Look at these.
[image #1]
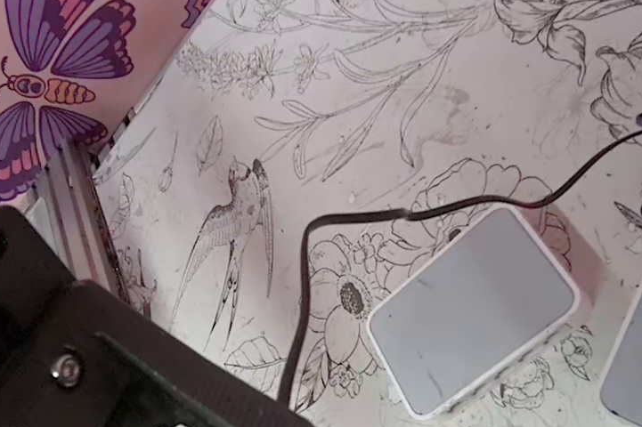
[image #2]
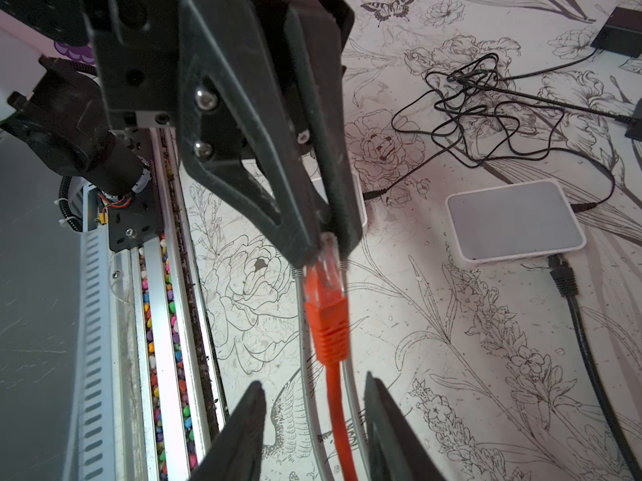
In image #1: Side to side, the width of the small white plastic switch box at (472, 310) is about 0.069 m.
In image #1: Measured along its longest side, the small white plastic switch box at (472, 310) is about 0.104 m.
